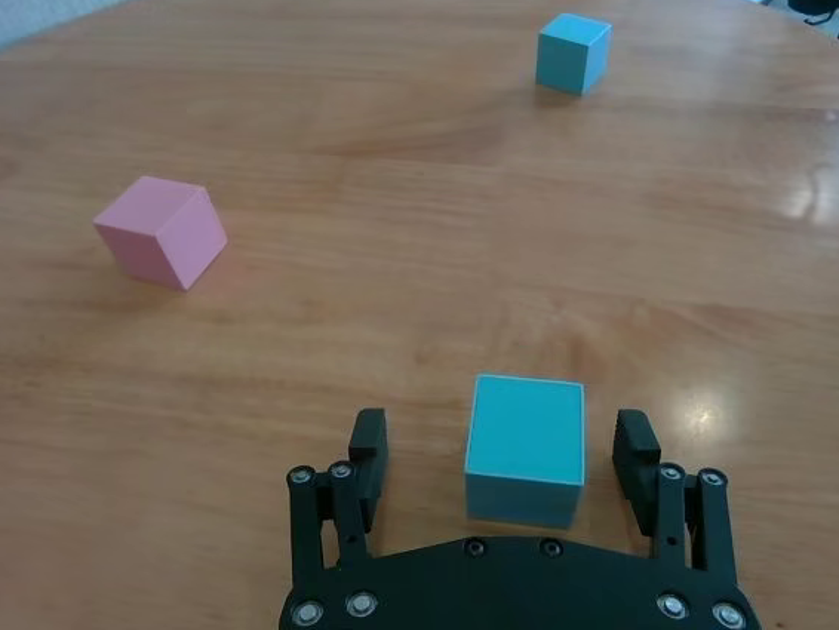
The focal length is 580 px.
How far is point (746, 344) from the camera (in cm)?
20.9
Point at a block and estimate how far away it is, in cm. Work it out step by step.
Pixel: (526, 448)
Edges: (520, 524), (533, 378)
Span in pixels = sqrt((533 - 520)**2 + (524 - 378)**2) = 147 px
True span ~ 4.1 cm
Depth = focal length * true span / span in pixels = 580 * 4.1 / 147 = 16.2 cm
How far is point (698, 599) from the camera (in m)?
0.097
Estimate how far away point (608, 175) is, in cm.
27.8
